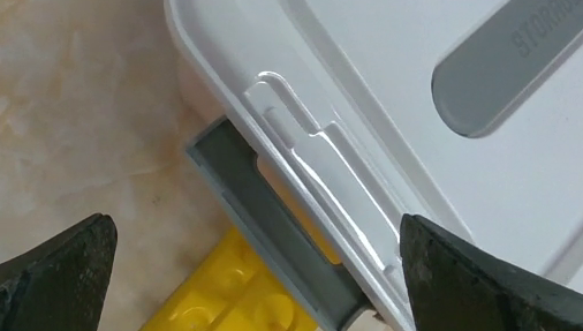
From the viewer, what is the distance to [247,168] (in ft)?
0.634

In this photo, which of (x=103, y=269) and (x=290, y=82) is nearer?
(x=103, y=269)

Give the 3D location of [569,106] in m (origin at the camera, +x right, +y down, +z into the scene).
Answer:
(0.117, -0.025, 0.217)

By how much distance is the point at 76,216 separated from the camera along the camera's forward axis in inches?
11.16

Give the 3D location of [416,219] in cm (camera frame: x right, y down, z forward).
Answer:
(3.4, 1.5, 13.9)

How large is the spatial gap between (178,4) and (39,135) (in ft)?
0.541

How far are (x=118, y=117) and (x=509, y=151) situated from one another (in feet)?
0.700

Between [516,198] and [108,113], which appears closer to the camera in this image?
[516,198]

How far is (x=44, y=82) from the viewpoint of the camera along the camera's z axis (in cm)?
28.0

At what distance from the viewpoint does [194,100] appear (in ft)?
0.994

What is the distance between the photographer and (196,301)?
0.818 feet

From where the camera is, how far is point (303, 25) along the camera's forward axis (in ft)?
0.563

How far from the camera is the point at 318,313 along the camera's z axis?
19.7 cm

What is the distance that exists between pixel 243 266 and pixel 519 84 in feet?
0.489

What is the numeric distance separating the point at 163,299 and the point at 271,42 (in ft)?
0.640

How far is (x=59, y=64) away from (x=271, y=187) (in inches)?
6.79

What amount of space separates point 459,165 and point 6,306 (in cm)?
16.0

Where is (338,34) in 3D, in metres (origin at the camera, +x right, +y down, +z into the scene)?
(0.016, -0.046, 0.177)

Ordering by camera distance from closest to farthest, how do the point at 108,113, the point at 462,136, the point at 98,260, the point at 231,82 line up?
the point at 98,260, the point at 231,82, the point at 462,136, the point at 108,113

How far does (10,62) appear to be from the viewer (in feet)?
0.896

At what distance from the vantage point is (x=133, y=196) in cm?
29.6

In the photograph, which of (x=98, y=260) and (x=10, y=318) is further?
(x=98, y=260)

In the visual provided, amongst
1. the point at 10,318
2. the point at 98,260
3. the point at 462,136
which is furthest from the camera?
the point at 462,136
